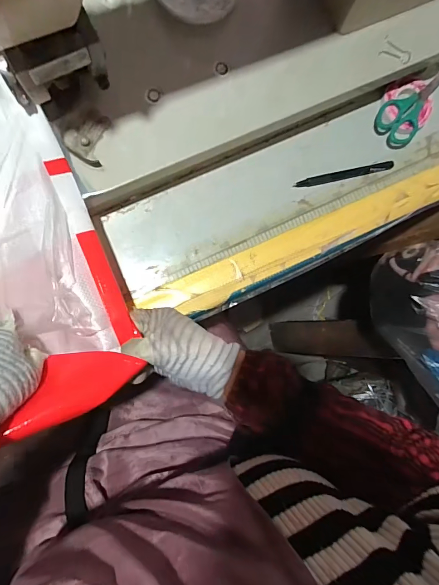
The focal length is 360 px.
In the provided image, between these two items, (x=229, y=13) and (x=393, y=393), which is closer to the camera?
(x=229, y=13)

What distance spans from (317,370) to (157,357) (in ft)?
3.391

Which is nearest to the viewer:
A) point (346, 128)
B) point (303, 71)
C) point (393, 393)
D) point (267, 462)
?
point (267, 462)

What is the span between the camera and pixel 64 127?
367 mm

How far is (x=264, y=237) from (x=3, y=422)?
32.5cm

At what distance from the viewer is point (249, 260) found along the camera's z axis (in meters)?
0.432

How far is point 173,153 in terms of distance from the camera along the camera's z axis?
0.381m

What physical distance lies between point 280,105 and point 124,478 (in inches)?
17.52

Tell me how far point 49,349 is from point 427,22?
20.96 inches

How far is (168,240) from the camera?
16.75 inches

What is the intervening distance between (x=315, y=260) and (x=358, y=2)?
0.812 ft

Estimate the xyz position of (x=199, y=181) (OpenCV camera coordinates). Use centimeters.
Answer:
(-2.3, -12.8, 43.4)

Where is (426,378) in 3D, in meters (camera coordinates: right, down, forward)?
(0.348, 0.146, 0.595)

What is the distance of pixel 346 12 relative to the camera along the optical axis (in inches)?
15.10

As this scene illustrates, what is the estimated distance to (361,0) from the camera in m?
0.370

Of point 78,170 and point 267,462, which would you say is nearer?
point 267,462

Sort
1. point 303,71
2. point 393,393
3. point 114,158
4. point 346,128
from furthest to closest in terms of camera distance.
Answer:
1. point 393,393
2. point 346,128
3. point 303,71
4. point 114,158

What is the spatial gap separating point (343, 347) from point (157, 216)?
0.614 meters

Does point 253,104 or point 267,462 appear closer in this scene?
point 267,462

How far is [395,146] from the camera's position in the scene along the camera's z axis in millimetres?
461

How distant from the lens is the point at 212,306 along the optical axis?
0.424 metres

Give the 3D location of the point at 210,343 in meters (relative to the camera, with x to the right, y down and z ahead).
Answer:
(-0.009, 0.050, 0.342)

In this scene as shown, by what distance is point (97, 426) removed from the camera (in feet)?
1.650
